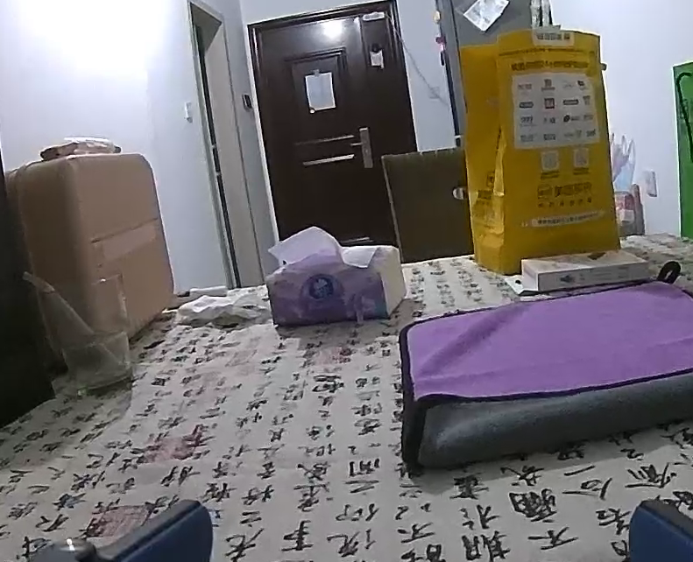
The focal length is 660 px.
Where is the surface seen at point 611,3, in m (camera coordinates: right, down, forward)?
(0.987, -1.100, 2.225)

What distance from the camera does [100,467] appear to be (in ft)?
1.406

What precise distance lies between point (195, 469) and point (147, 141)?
290.6 centimetres

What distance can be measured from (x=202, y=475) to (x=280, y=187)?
15.954 feet

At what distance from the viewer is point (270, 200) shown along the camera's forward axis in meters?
5.161

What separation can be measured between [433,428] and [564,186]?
53.4 cm

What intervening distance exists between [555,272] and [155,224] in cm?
56.1

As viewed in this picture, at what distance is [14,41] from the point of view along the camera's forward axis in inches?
117.96

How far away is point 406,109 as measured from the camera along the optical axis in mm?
4960

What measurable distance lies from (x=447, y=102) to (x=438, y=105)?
0.095 meters

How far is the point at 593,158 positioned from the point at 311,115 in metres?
4.442

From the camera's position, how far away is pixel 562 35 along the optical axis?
0.753m

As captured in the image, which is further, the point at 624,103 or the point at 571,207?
the point at 624,103

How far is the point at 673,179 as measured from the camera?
1925 millimetres

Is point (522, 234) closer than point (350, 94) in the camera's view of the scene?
Yes

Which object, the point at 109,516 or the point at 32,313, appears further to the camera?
the point at 32,313

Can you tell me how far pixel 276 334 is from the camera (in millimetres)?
712

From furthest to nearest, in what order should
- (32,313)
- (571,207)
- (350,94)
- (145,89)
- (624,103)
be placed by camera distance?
(350,94) > (145,89) > (624,103) > (571,207) > (32,313)

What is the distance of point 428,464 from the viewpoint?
0.353m

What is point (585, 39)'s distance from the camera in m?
0.774

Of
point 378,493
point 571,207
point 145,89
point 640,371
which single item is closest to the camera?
point 378,493

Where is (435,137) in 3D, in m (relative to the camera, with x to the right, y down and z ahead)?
(0.655, -1.085, 4.828)

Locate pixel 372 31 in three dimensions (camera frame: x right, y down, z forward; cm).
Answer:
(16.9, -198.1, 491.9)
